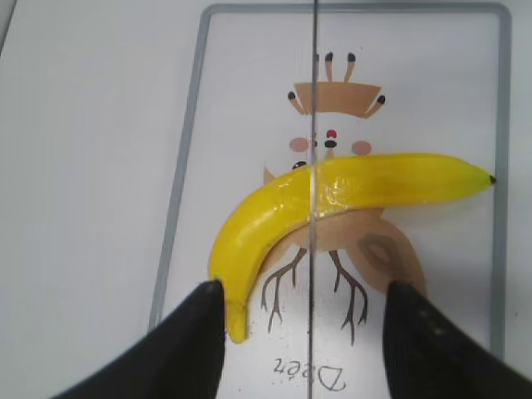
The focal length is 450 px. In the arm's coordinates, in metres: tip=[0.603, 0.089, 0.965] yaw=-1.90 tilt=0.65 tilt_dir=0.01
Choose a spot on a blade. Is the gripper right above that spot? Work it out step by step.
Blade: pixel (314, 79)
Spot straight below the gripper: (367, 316)
Gap right in the image ≈ -0.033 m
Gap up in the image ≈ 0.163 m
Image right, in the arm's axes = (cos(yaw), sin(yaw)) = (cos(-1.90), sin(-1.90)) = (-0.323, -0.946)
Image up, in the arm's axes = (-sin(yaw), cos(yaw)) = (0.946, -0.323)
Move = gap right * image right + gap up * image up = -0.033 * (-0.323, -0.946) + 0.163 * (0.946, -0.323) = (0.165, -0.021) m
New position = tip + move = (0.603, 0.089) + (0.165, -0.021) = (0.768, 0.068) m
Distance to move = sqrt(0.165^2 + (-0.021)^2) = 0.166 m
Lined up (within 0.02 m)? 0.166 >= 0.02, so no
